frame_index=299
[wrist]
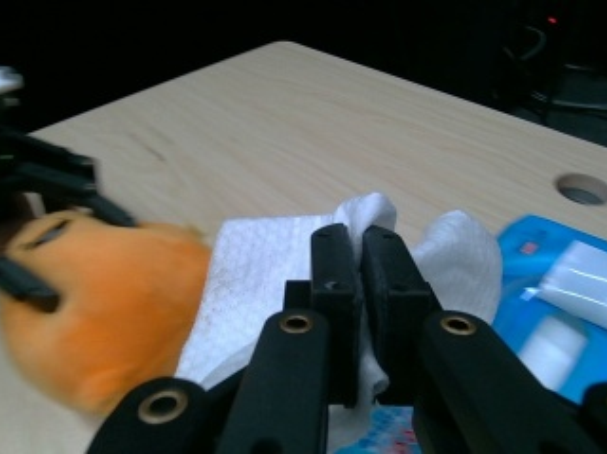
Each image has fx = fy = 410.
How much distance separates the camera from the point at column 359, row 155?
The distance between the camera and the point at column 359, row 155 comes out to 434 mm.
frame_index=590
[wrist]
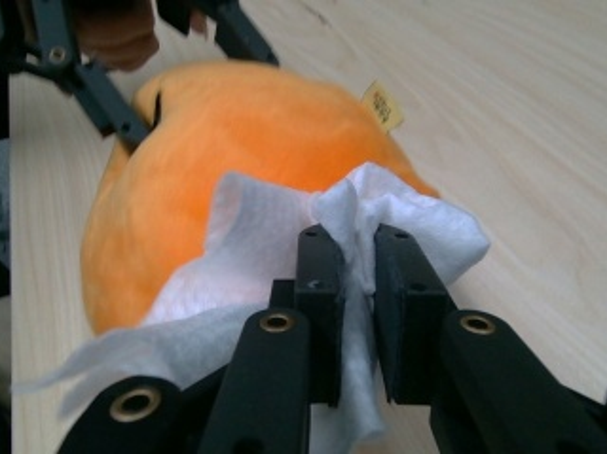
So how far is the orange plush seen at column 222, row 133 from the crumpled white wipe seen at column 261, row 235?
The orange plush seen at column 222, row 133 and the crumpled white wipe seen at column 261, row 235 sit about 43 mm from each other.
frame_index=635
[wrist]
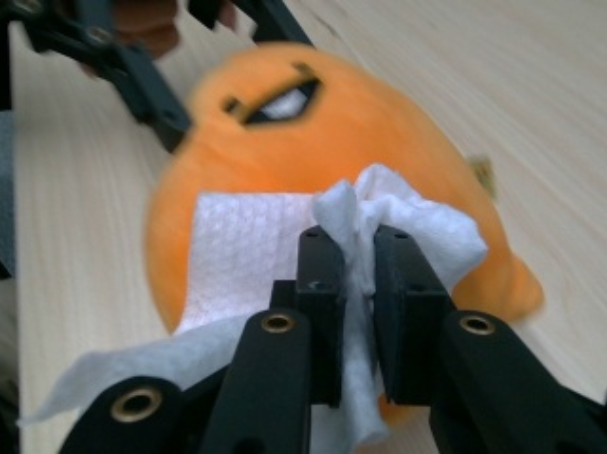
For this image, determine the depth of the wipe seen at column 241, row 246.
The wipe seen at column 241, row 246 has a depth from the camera of 103 mm.
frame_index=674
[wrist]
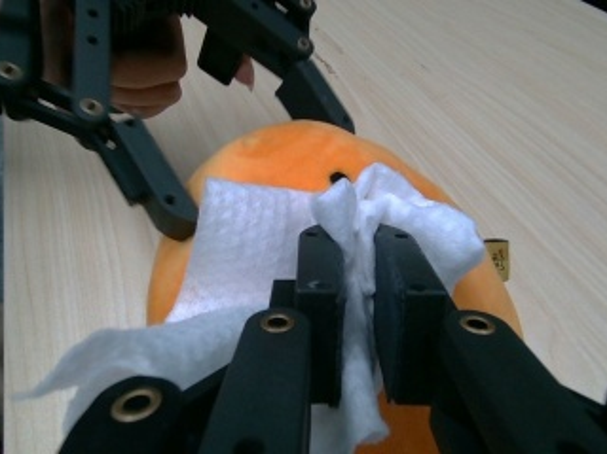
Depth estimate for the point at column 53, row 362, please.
In this image, the depth of the point at column 53, row 362 is roughly 197 mm.
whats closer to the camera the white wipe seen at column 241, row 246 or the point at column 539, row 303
Of the white wipe seen at column 241, row 246 and the point at column 539, row 303, nearest the camera position is the white wipe seen at column 241, row 246.
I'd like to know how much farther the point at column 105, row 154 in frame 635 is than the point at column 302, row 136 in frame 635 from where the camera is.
The range offset of the point at column 105, row 154 in frame 635 beyond the point at column 302, row 136 in frame 635 is 146 mm.
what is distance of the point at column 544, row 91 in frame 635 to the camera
The distance between the camera and the point at column 544, row 91 in frame 635 comes out to 288 mm.
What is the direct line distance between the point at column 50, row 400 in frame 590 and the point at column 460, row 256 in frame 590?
The 3D distance between the point at column 50, row 400 in frame 590 and the point at column 460, row 256 in frame 590 comes to 179 mm.
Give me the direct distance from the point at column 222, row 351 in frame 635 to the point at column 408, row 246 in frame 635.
The 3D distance between the point at column 222, row 351 in frame 635 and the point at column 408, row 246 in frame 635 comes to 45 mm.
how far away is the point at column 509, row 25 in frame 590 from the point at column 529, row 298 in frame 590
The direct distance between the point at column 529, row 298 in frame 590 and the point at column 509, row 25 in frame 590 works out to 227 mm.
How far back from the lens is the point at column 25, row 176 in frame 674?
The z-distance from the camera to the point at column 25, row 176 in frame 674 is 279 mm.
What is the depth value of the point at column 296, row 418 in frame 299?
The scene depth at the point at column 296, row 418 in frame 299 is 50 mm.
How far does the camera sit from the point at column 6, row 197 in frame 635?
The range from the camera to the point at column 6, row 197 in frame 635 is 1210 mm.
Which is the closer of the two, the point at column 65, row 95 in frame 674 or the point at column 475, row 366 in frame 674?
Between the point at column 65, row 95 in frame 674 and the point at column 475, row 366 in frame 674, the lens is nearest to the point at column 475, row 366 in frame 674.
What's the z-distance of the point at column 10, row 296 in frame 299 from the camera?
The point at column 10, row 296 in frame 299 lies at roughly 220 mm from the camera.
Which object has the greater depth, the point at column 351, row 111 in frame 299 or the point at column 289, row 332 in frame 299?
Between the point at column 351, row 111 in frame 299 and the point at column 289, row 332 in frame 299, the more distant from the lens is the point at column 351, row 111 in frame 299.
